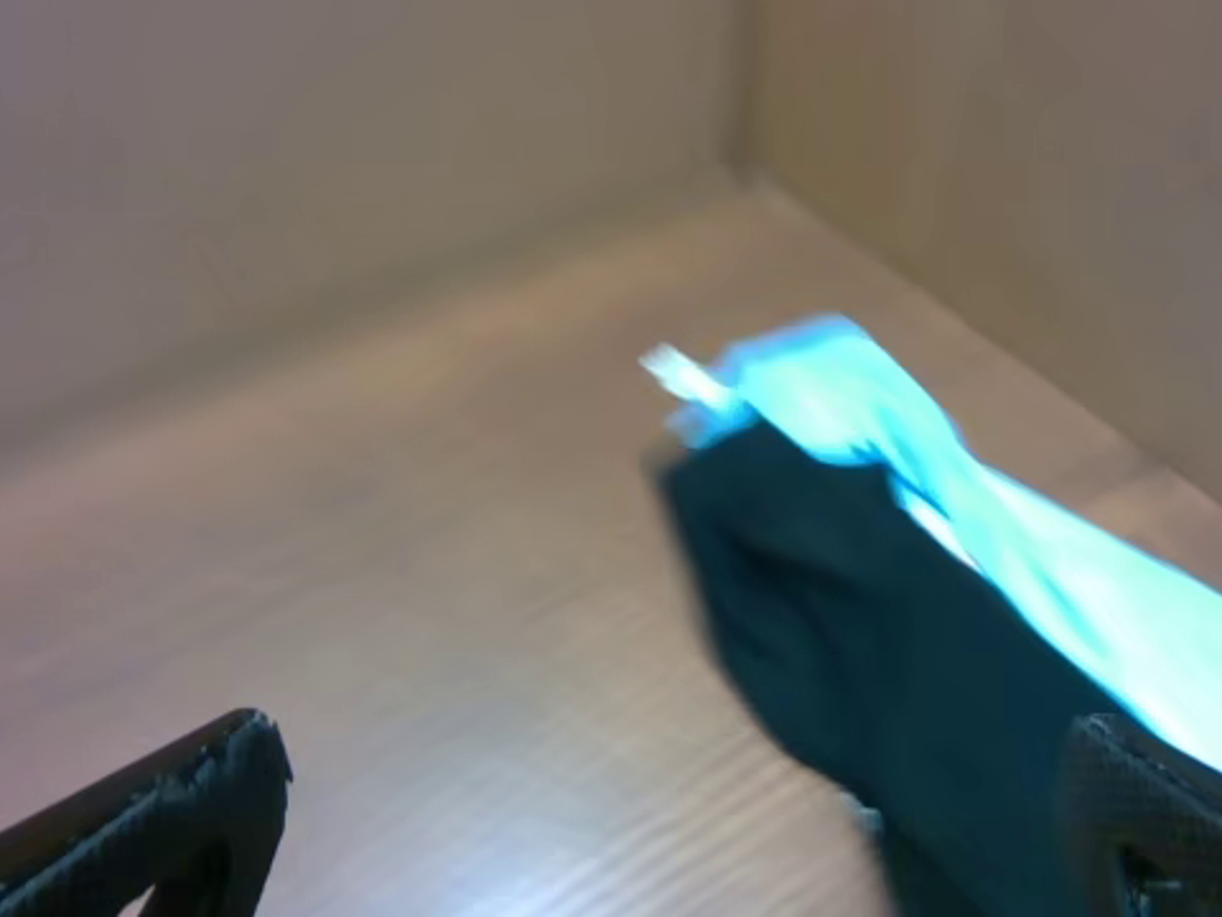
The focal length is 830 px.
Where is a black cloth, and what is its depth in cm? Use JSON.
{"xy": [899, 678], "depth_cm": 39.2}
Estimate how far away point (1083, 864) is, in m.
0.09
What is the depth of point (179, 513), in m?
0.46
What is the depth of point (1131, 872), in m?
0.08
